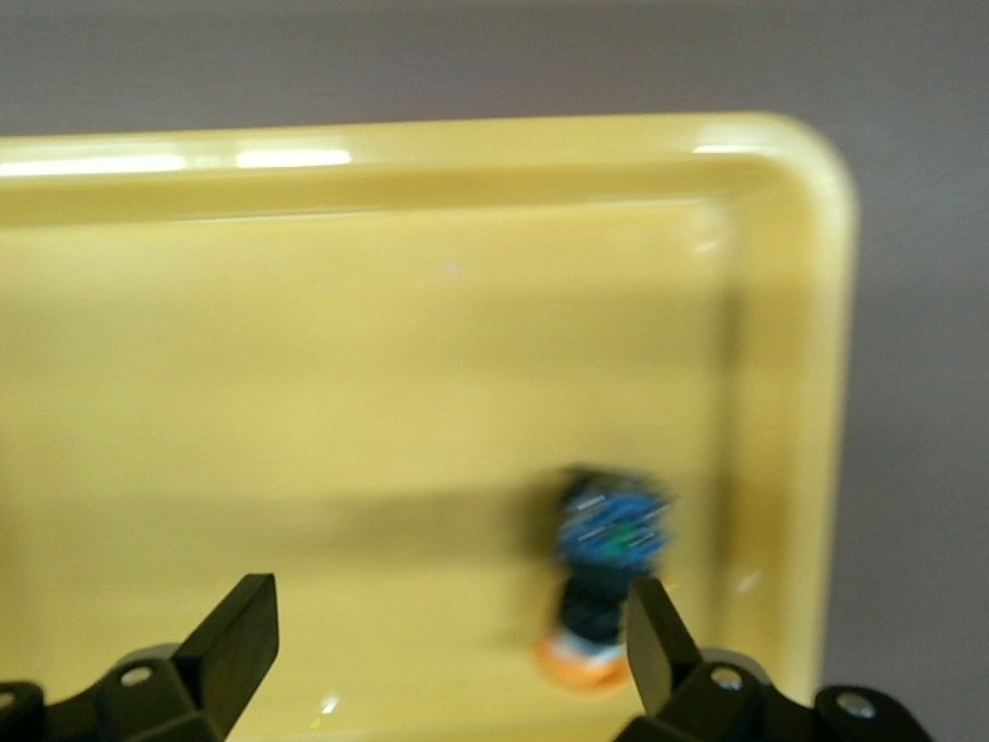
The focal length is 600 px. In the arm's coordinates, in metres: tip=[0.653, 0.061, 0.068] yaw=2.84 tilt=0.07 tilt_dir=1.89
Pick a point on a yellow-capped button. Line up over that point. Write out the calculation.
Yellow-capped button: at (608, 572)
Spot straight below the gripper: (461, 493)
Error right in the image ≈ 0.054 m
Error up in the image ≈ -0.022 m
Image right, in the arm's axes = (cos(yaw), sin(yaw)) = (cos(2.84), sin(2.84)) = (-0.955, 0.297)
Image up, in the arm's axes = (-sin(yaw), cos(yaw)) = (-0.297, -0.955)
Move = error right × image right + error up × image up = 0.054 × (-0.955, 0.297) + (-0.022) × (-0.297, -0.955) = (-0.045, 0.037) m
New position = tip + move = (0.653, 0.061) + (-0.045, 0.037) = (0.608, 0.098) m
Distance to move = √((-0.045)² + 0.037²) = 0.058 m
Lined up before moving (within 0.02 m)? 0.058 ≥ 0.02, so no
